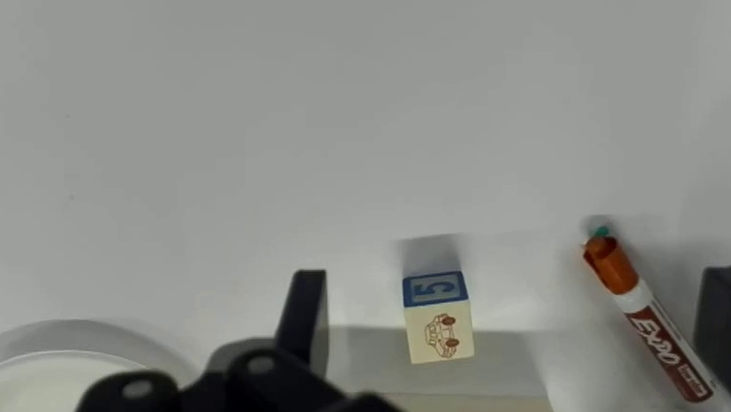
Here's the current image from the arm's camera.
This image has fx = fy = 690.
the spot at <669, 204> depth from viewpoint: 12.7 inches
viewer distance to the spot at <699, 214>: 12.7 inches
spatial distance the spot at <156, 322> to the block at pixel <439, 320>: 5.6 inches
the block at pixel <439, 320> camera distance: 12.3 inches
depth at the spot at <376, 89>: 12.0 inches
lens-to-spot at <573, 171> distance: 12.5 inches
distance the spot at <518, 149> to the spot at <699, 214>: 3.7 inches
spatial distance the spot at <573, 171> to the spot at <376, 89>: 3.9 inches
